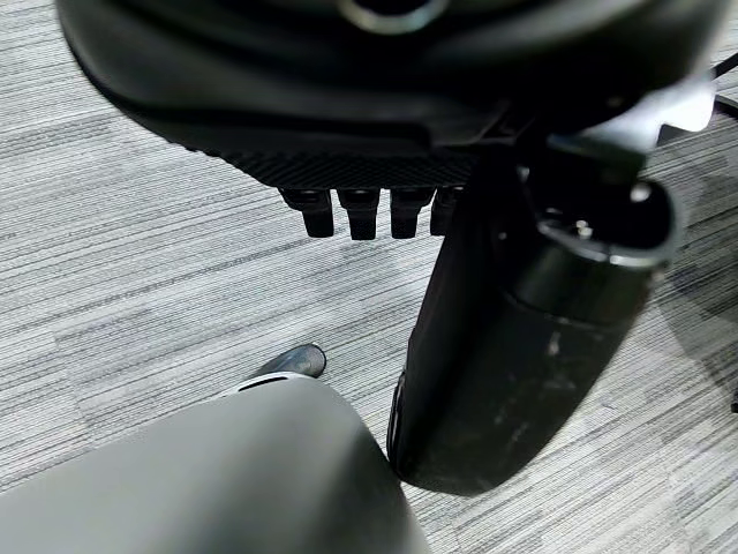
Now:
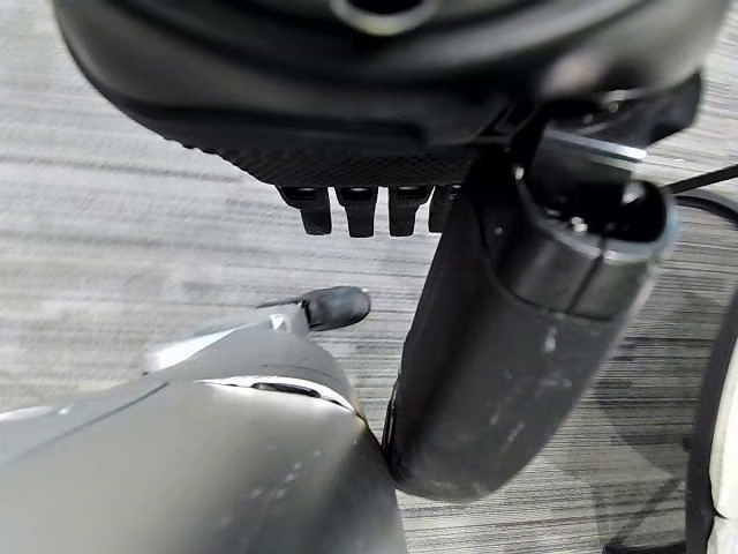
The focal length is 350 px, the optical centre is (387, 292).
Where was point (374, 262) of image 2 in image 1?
hidden
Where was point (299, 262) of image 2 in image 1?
[418, 274]
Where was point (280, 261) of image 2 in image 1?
[404, 279]
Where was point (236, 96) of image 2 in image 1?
on the gripper
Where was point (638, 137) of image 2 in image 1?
on the gripper
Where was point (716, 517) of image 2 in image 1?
out of view
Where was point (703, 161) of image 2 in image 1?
hidden
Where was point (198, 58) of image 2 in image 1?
on the gripper
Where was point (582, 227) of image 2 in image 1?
on the gripper
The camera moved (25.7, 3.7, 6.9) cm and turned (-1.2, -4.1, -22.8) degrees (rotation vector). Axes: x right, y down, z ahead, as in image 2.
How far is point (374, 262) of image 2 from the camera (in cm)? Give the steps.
In image 1: hidden, so can't triangulate
Depth ≈ 59.0 cm
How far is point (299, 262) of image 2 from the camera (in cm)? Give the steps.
In image 1: (418, 274)
Lens distortion: small
Corrected for the turn = (418, 274) rotated by (1.2, 4.1, 22.8) degrees = (449, 285)
Disparity in x = 449 - 299 = 150 px
Pixels from centre = 449 - 387 = 62 px
Depth = (focal length · move right - pixels from centre · move ahead) / disparity = (350 · 25.7 - 62 · 6.9) / 150 = (8995 - 427.8) / 150 = 8567.2 / 150 = 57.1 cm
